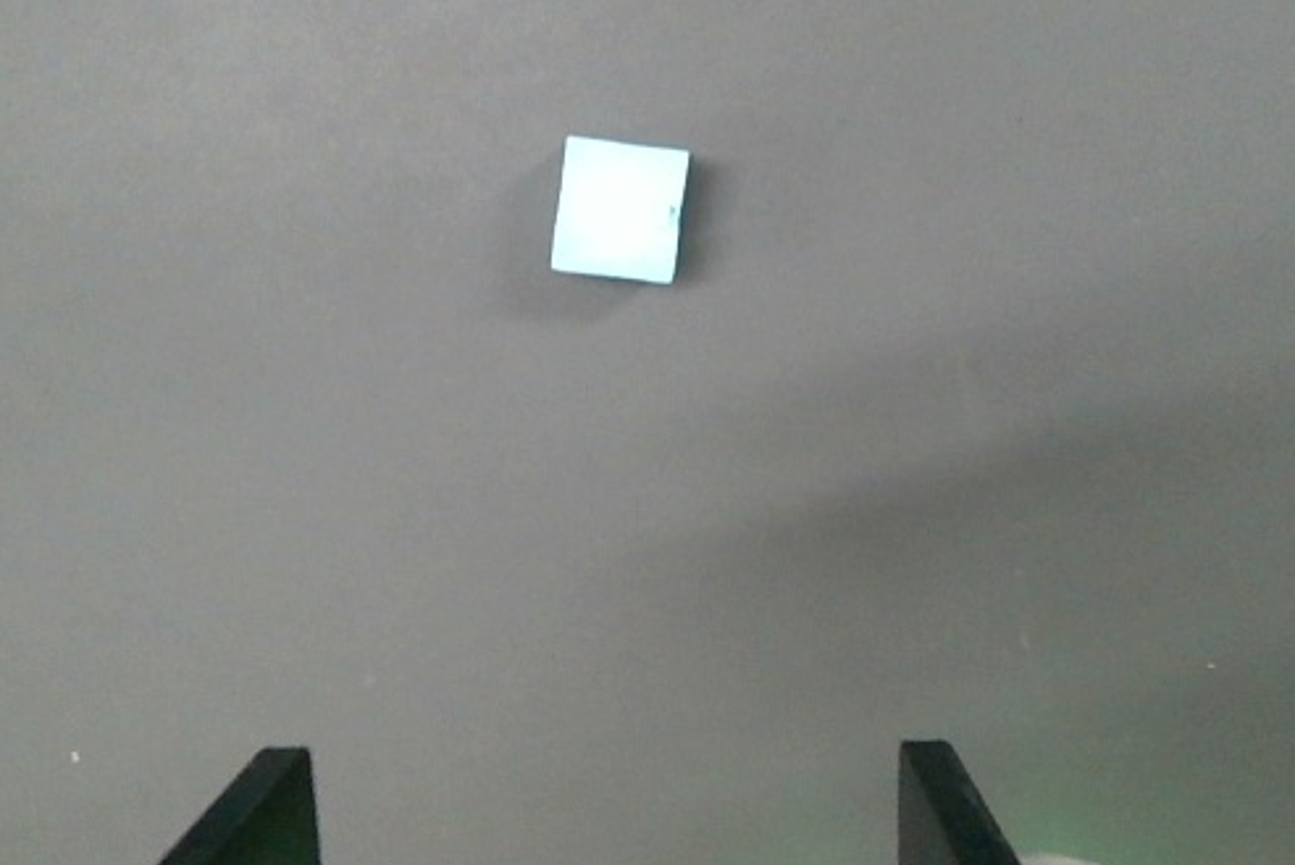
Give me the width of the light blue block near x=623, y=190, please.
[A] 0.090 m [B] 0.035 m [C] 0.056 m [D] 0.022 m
C
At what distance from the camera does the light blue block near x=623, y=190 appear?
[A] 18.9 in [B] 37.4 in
A
